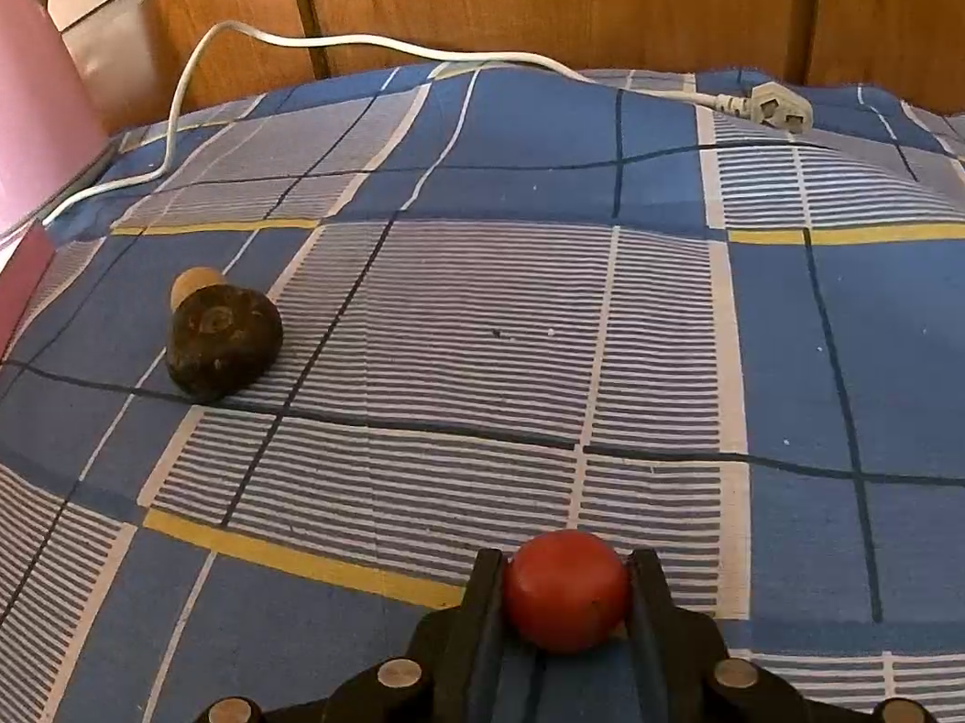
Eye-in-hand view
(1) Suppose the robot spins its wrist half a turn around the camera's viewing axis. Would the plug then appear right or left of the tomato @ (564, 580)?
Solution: Left.
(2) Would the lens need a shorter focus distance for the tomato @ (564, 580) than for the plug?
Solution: Yes.
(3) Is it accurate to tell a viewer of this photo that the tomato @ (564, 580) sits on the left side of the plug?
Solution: Yes.
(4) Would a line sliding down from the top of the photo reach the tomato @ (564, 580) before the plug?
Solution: No.
